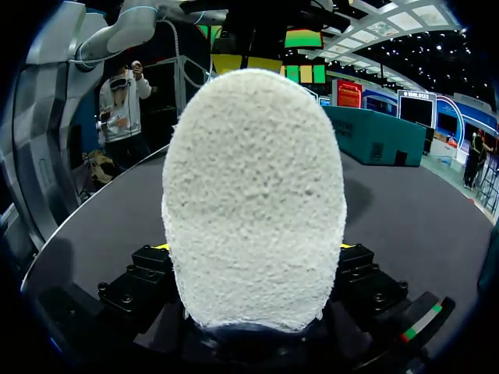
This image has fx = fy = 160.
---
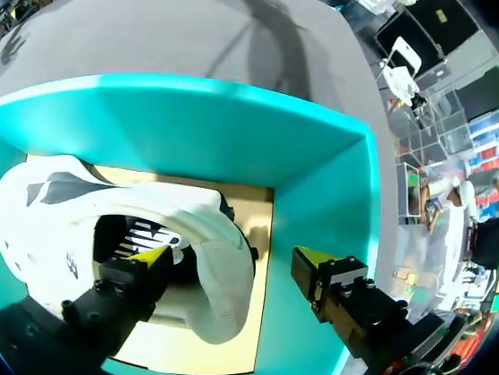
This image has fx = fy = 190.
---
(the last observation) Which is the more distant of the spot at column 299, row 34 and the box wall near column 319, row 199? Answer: spot at column 299, row 34
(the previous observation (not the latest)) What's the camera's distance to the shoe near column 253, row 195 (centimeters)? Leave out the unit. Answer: 4.8
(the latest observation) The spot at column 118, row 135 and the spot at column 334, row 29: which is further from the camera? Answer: spot at column 334, row 29
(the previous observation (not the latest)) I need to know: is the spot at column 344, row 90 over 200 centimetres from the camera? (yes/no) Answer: Yes.
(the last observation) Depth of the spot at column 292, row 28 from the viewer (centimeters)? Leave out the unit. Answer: 27.8
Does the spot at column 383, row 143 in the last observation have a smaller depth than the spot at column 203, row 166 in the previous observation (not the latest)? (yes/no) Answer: No.
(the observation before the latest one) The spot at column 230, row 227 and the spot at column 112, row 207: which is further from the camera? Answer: spot at column 112, row 207
